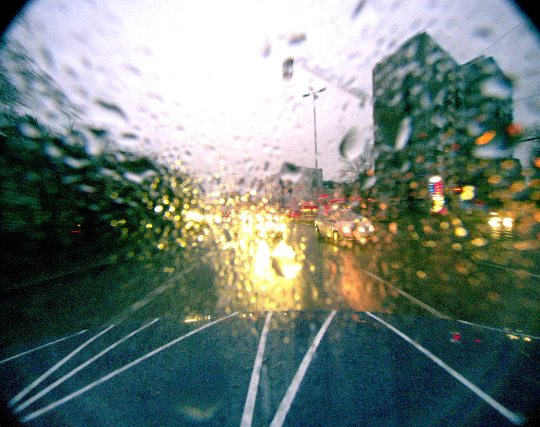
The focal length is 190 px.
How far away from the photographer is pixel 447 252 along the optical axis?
27.8ft

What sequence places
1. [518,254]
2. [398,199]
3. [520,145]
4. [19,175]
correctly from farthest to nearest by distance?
[398,199] → [520,145] → [518,254] → [19,175]

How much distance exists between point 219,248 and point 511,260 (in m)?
10.6

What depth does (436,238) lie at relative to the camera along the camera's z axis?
885 centimetres

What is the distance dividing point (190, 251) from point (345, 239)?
24.5 feet

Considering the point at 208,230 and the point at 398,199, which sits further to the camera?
the point at 398,199

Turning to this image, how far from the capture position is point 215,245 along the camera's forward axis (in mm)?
10527

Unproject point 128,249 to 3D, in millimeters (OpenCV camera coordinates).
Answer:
(-7581, 1794, 10067)

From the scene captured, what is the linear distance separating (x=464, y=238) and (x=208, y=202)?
1584 inches

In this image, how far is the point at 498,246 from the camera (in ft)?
24.9

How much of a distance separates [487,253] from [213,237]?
14.0 meters

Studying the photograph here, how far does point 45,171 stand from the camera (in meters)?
6.92

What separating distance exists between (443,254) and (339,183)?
39.9ft

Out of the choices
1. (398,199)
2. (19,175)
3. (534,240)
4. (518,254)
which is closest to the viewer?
(19,175)

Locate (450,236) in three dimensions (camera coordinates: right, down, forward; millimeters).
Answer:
(8036, 941, 8474)

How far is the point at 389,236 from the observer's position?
991cm

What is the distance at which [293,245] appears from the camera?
28.1 metres

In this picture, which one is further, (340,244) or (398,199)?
(398,199)

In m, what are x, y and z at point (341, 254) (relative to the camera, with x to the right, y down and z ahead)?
(3.26, 1.78, 8.83)

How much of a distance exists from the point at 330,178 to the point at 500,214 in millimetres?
16131

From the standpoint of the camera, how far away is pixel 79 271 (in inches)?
236

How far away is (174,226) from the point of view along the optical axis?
23.3 meters
